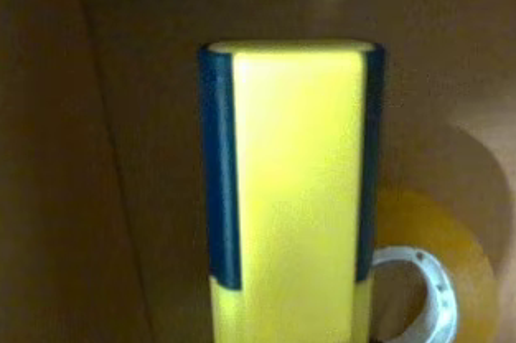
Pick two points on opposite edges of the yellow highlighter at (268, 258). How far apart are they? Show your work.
Actual span ≈ 2.2 cm
Opposite edges: (210, 260), (371, 257)
Span in pixels = sqrt((371 - 210)^2 + (260 - 257)^2) = 161 px
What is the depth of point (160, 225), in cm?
14.2
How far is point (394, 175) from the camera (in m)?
0.142
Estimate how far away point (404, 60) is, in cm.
13.6
